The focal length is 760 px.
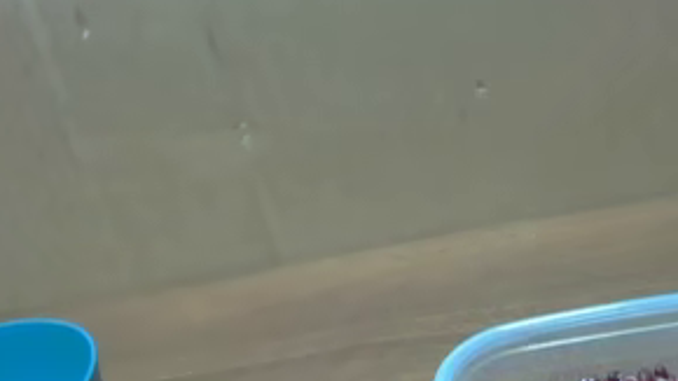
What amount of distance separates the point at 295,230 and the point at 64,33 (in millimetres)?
236

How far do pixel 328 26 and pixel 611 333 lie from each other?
0.343m

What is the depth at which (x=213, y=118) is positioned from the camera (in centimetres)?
62.0

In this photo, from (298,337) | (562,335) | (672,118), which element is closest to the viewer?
(562,335)

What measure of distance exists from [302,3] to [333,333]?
24.5 cm

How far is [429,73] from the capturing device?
1.918 feet

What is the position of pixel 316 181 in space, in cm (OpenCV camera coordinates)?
(-1.8, -0.7, 62.6)

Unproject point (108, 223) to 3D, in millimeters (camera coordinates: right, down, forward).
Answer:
(-197, 29, 661)

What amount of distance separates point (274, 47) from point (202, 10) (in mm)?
60

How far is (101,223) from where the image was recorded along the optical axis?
0.661 m

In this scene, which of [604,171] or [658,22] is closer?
[658,22]

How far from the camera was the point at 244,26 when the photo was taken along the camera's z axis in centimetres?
59.3

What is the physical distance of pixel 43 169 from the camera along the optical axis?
25.61 inches

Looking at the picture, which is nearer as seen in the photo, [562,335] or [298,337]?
[562,335]

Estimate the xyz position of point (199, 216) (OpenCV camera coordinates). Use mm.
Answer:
(-117, 23, 649)

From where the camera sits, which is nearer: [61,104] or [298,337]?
[298,337]

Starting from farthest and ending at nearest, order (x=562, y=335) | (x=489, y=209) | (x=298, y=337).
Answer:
(x=489, y=209)
(x=298, y=337)
(x=562, y=335)

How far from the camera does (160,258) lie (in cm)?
66.6

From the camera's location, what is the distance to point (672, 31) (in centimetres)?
55.0

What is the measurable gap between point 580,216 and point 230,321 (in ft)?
0.936

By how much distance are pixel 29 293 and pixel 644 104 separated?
54.8 cm

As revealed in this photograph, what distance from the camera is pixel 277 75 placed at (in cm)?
60.2

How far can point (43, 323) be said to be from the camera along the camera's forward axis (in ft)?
1.273
